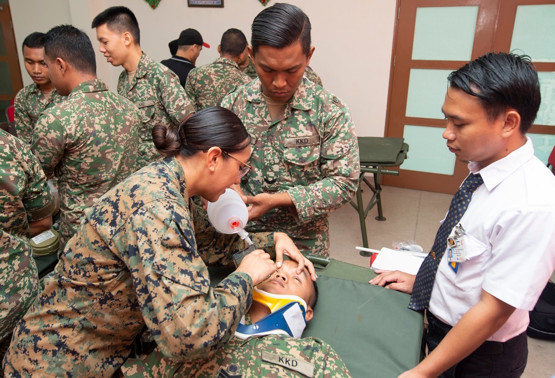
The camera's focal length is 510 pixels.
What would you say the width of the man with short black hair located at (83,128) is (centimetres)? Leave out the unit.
42.2
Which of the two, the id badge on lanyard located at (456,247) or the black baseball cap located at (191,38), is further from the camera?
black baseball cap
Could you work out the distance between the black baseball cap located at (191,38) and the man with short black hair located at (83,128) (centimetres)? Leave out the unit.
178.8
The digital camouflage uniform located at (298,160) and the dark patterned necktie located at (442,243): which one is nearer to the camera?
dark patterned necktie
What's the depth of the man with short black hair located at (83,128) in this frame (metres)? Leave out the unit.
1.902
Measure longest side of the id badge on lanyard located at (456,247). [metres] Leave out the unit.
0.125
